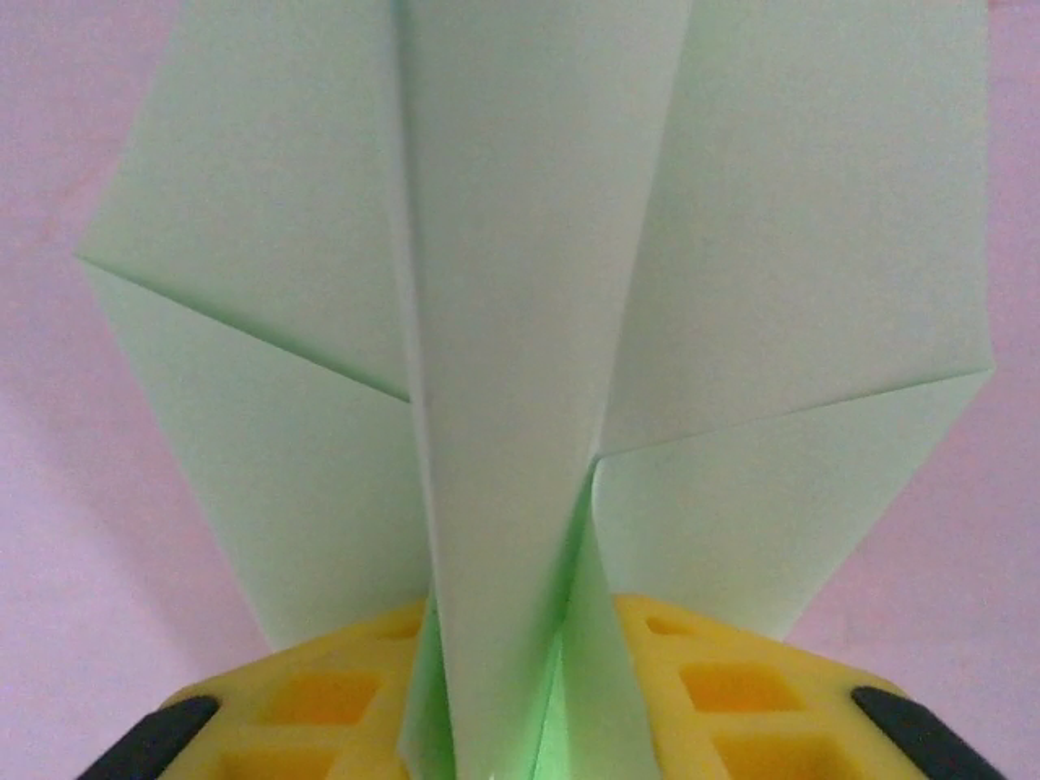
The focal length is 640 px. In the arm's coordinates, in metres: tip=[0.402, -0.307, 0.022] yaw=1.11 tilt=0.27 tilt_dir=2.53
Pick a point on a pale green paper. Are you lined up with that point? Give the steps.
Pale green paper: pixel (298, 455)
Where the gripper would land: (531, 626)
Gap right in the picture ≈ -0.031 m
Gap up in the picture ≈ 0.027 m
Picture right, in the arm's axes = (cos(yaw), sin(yaw)) = (cos(1.11), sin(1.11)) = (0.445, 0.896)
Picture up, in the arm's axes = (-sin(yaw), cos(yaw)) = (-0.896, 0.445)
Move = gap right * picture right + gap up * picture up = -0.031 * (0.445, 0.896) + 0.027 * (-0.896, 0.445) = (-0.038, -0.016) m
Goal = tip + move = (0.402, -0.307) + (-0.038, -0.016) = (0.364, -0.323) m
Length of the move = sqrt((-0.038)^2 + (-0.016)^2) = 0.041 m
Lined up (within 0.02 m)? 0.041 >= 0.02, so no
